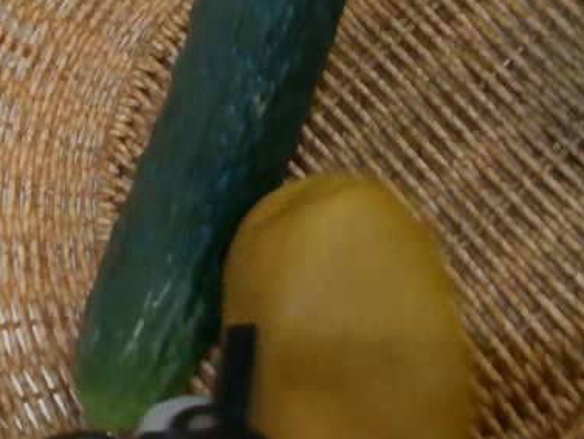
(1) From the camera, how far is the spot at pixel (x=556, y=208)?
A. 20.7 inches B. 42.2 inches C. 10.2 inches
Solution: C
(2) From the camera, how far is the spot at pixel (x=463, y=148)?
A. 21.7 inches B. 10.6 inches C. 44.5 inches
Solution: B
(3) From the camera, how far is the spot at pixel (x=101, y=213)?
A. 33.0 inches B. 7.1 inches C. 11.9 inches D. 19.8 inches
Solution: C
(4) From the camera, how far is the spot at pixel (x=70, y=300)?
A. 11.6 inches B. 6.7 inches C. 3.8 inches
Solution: A
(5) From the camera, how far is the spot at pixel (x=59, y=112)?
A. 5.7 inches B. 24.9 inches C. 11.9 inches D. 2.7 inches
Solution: C
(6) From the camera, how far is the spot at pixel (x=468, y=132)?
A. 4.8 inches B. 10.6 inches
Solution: B
